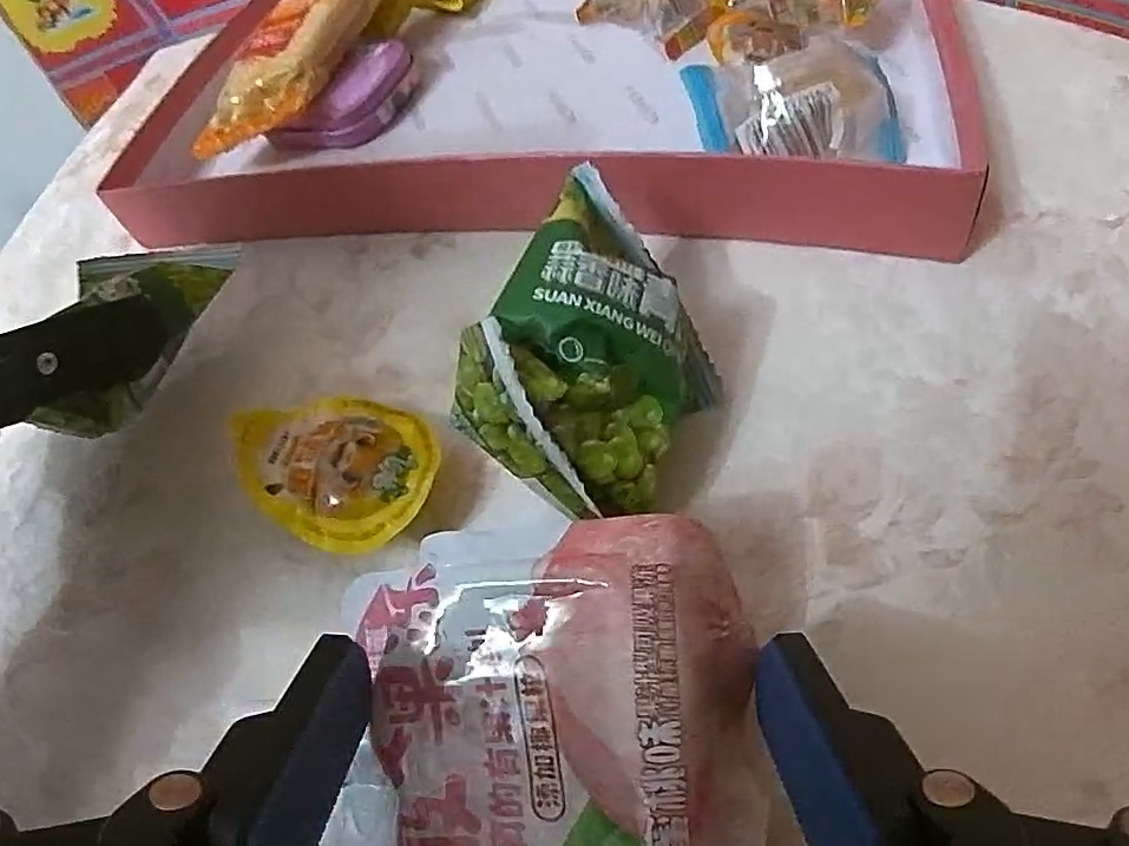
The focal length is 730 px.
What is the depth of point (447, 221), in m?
0.194
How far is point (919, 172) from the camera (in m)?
0.139
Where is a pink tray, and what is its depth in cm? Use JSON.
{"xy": [424, 174], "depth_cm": 17.5}
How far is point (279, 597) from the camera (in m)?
0.159
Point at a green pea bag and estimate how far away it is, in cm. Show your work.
Location: (581, 375)
Edges: (521, 478), (660, 270)
Span in pixels = √((660 − 521)² + (478 − 270)²) = 250 px
Physical span ≈ 4.8 cm
Depth = focal length × physical span ÷ span in pixels = 730 × 4.8 ÷ 250 = 14.0 cm
